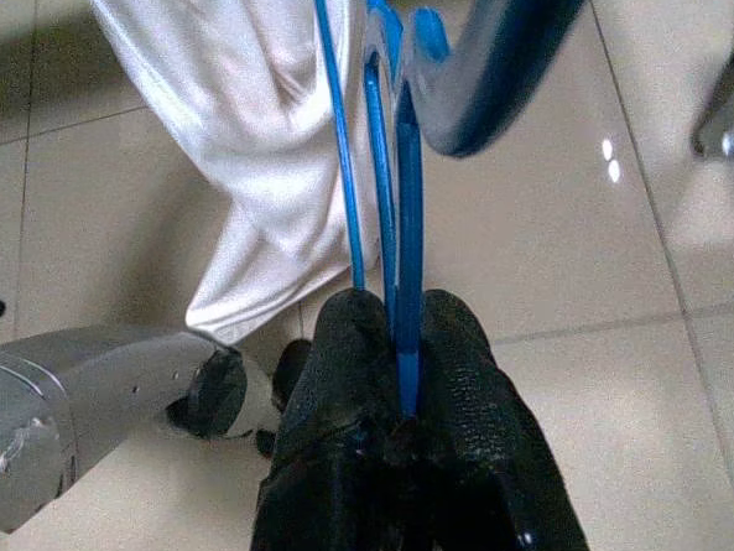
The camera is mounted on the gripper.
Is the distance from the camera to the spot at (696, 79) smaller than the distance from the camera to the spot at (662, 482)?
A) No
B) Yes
A
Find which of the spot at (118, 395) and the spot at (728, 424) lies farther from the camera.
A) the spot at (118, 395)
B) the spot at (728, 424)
B
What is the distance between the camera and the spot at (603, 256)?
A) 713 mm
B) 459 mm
A
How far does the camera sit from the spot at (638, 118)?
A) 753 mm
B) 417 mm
A
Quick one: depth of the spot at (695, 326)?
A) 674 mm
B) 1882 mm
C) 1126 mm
A
